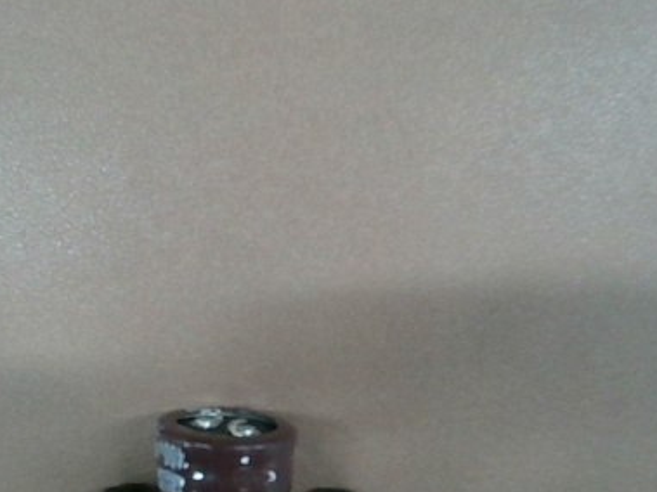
What depth would a depth sensor at the camera report for point 196,97? [inches] No need to be exact. Reply in plain English.
The depth of point 196,97 is 6 inches.
How far does point 650,399 lie from the point of view of this shot? [inches] No need to be exact. Reply in plain English.
Relative to the camera, point 650,399 sits at a depth of 6 inches.
Tell me the distance between the camera and point 609,84. [inches] No need to be exact. Reply in plain English.
Point 609,84 has a depth from the camera of 6 inches.
How far into the scene is point 375,26, counting from the camera? [inches] No need to be exact. Reply in plain English.
The picture puts point 375,26 at a depth of 6 inches.
